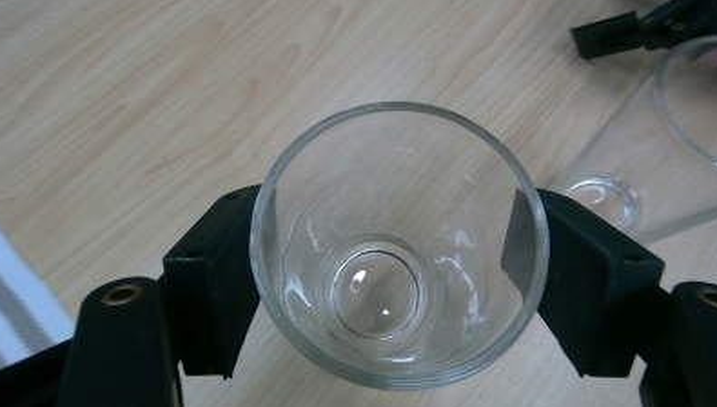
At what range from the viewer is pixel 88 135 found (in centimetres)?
27.1

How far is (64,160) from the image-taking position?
10.38 inches

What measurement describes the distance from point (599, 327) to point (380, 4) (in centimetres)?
29.7

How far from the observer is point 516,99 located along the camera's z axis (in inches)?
10.67

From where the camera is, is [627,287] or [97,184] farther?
[97,184]

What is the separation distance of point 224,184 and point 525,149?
19.6 centimetres

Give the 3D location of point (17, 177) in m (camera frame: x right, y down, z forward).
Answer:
(-0.229, -0.018, 0.260)

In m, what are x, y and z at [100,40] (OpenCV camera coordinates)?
(-0.202, -0.128, 0.304)

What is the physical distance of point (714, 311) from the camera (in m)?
0.06

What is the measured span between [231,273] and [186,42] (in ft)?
0.92

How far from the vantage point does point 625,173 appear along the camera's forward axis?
0.557ft

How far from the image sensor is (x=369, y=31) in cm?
29.8

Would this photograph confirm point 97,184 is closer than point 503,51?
Yes

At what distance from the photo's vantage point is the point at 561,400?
200 millimetres

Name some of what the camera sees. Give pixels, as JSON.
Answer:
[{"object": "glass", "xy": [398, 246]}]

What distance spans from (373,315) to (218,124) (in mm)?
170

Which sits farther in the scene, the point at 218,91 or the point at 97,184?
the point at 218,91

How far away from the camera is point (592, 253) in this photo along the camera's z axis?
0.07 meters
